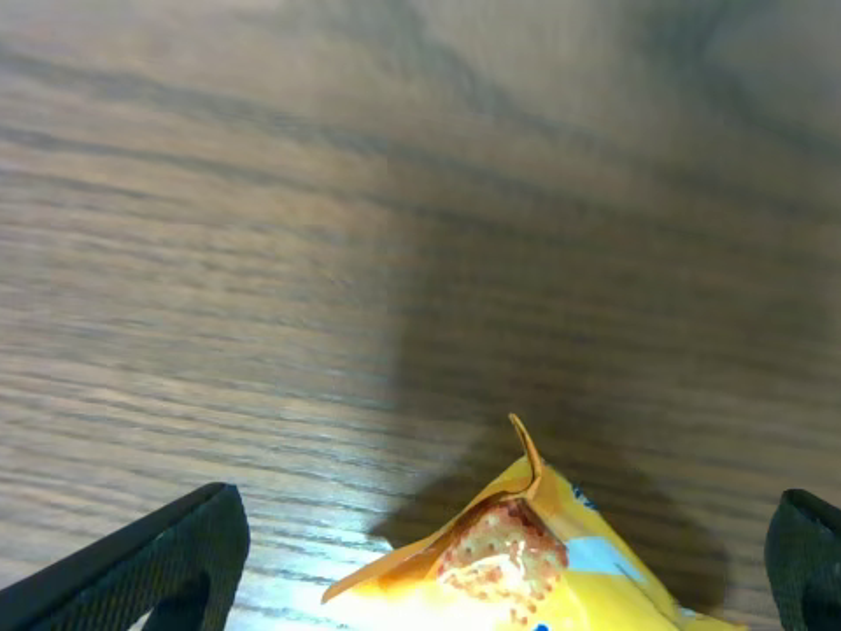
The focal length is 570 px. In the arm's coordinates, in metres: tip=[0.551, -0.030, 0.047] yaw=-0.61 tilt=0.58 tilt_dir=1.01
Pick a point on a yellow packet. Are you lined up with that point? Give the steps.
Yellow packet: at (528, 568)
Spot straight below the gripper: (502, 487)
Gap right in the image ≈ 0.006 m
Gap up in the image ≈ -0.015 m
Image right, in the arm's axes = (cos(yaw), sin(yaw)) = (cos(-0.61), sin(-0.61)) = (0.820, -0.573)
Image up, in the arm's axes = (-sin(yaw), cos(yaw)) = (0.573, 0.820)
Move = gap right × image right + gap up × image up = 0.006 × (0.820, -0.573) + (-0.015) × (0.573, 0.820) = (-0.004, -0.016) m
Goal = tip + move = (0.551, -0.030) + (-0.004, -0.016) = (0.547, -0.046) m
Length of the move = √((-0.004)² + (-0.016)²) = 0.016 m
Lined up (within 0.02 m)? 0.016 < 0.02, so yes
